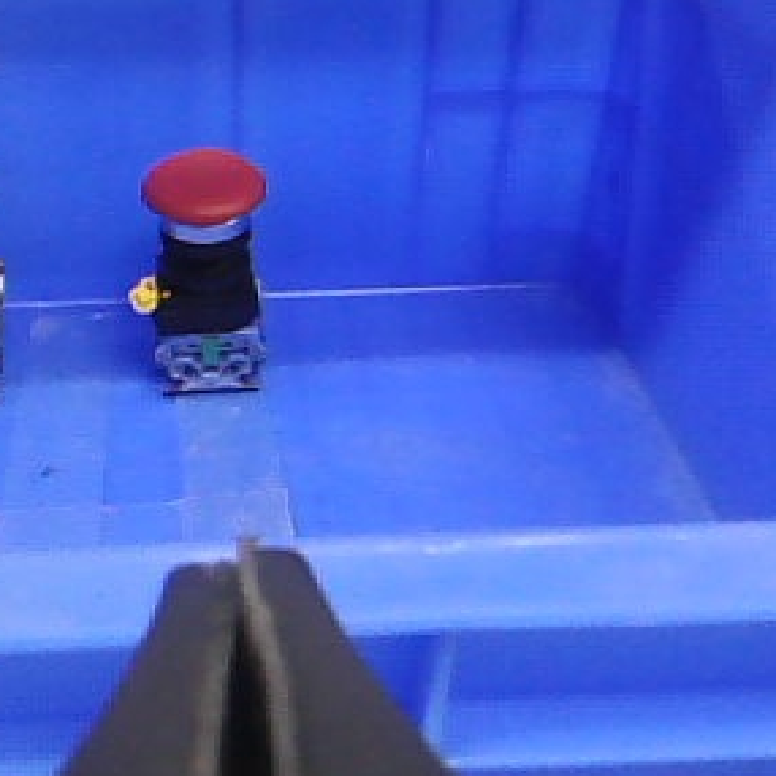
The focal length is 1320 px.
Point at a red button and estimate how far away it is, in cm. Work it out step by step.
Location: (207, 185)
Endpoints: (142, 187), (264, 187)
Span in pixels = 264 − 142 = 122 px
True span ≈ 3.6 cm
Distance from the camera = focal length × true span ÷ span in pixels = 1320 × 3.6 ÷ 122 = 39.0 cm
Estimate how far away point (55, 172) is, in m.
0.439
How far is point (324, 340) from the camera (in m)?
0.448
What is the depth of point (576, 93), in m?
0.433
